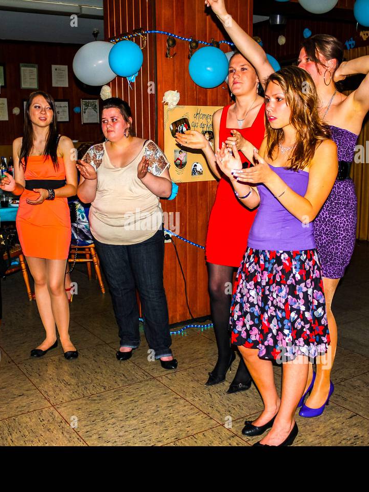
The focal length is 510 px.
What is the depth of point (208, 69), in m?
3.38
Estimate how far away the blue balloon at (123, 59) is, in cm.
331.1
